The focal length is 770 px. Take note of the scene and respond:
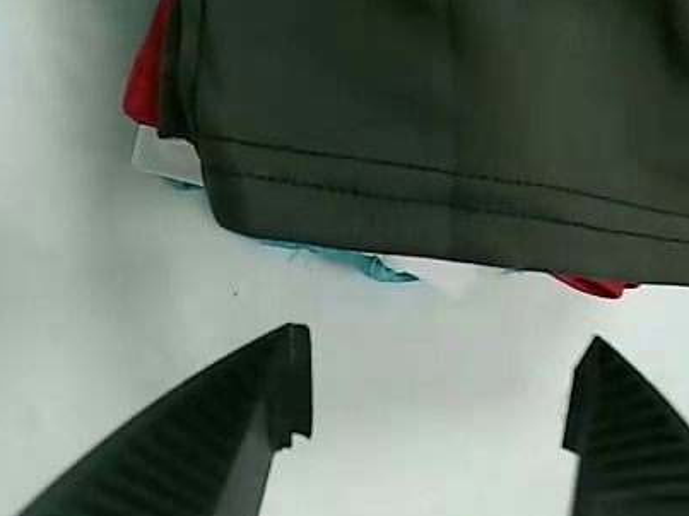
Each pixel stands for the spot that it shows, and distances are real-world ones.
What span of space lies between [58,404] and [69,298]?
30 mm

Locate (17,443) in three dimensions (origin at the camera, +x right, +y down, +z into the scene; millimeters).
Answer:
(-91, 52, 219)

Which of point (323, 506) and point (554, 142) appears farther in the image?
point (323, 506)

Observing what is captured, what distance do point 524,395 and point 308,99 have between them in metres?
0.14

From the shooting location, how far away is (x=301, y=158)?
149 millimetres

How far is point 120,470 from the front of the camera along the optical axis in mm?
97

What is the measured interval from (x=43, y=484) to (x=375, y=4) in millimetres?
161

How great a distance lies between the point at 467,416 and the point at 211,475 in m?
0.16

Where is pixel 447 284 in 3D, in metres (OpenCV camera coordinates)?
(0.029, 0.008, 0.219)

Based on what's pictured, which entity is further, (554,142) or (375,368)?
(375,368)

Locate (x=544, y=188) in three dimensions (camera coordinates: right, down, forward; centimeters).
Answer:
(4.0, -1.4, 15.2)

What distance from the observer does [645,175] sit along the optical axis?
172mm

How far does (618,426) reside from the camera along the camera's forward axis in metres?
0.11

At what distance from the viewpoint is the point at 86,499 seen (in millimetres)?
91

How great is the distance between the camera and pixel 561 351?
9.86 inches

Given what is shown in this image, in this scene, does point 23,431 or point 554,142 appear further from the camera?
point 23,431

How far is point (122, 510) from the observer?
0.296 ft

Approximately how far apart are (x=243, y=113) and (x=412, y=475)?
0.454 ft

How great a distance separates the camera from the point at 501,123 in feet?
0.49

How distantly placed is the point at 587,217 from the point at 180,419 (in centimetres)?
9.4

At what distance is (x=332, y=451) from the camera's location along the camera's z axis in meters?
0.24
